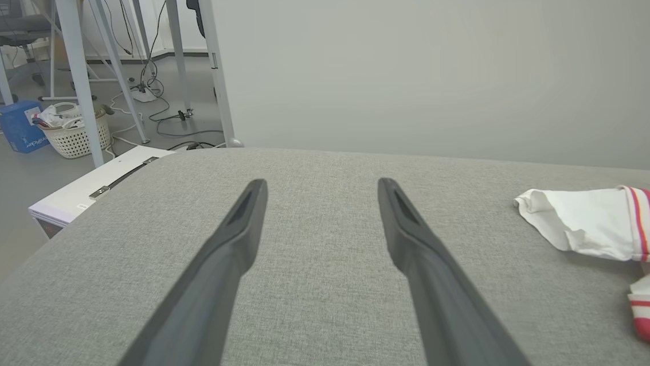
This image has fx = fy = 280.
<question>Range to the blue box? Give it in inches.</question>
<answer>41.5 in</answer>
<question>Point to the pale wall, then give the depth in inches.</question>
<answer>(x=431, y=58), 20.9 in</answer>
